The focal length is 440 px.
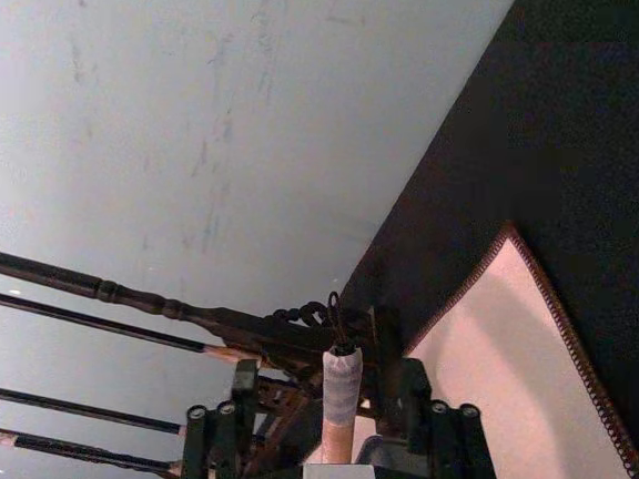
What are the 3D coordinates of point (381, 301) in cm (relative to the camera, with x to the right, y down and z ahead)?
(5.4, 5.4, 38.4)

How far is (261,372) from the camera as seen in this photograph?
0.599 meters

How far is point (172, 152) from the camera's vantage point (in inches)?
15.01

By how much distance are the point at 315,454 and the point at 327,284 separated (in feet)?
0.568

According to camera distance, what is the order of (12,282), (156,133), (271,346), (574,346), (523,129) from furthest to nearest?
(12,282) > (156,133) > (271,346) > (523,129) > (574,346)

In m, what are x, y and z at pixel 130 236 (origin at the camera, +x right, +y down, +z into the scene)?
(-0.196, -0.003, 0.447)

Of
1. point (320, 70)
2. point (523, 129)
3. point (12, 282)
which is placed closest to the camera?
point (523, 129)

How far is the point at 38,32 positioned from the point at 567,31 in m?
0.352

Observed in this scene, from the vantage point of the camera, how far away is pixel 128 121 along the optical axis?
14.23 inches

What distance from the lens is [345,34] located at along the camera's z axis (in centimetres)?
31.7

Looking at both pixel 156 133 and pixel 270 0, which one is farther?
pixel 156 133

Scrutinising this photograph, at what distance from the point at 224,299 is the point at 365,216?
201mm

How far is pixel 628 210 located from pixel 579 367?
2.58 inches

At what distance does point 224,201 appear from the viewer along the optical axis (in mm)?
417

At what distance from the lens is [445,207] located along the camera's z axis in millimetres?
316

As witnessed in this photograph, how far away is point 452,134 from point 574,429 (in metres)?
0.223

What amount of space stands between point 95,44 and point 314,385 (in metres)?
0.292

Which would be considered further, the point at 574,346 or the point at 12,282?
the point at 12,282

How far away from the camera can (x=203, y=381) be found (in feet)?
2.080

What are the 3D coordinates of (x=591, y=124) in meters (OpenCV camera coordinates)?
(0.127, -0.054, 0.205)

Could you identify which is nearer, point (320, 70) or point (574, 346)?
point (574, 346)

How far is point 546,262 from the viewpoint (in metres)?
0.209

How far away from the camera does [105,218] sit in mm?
431
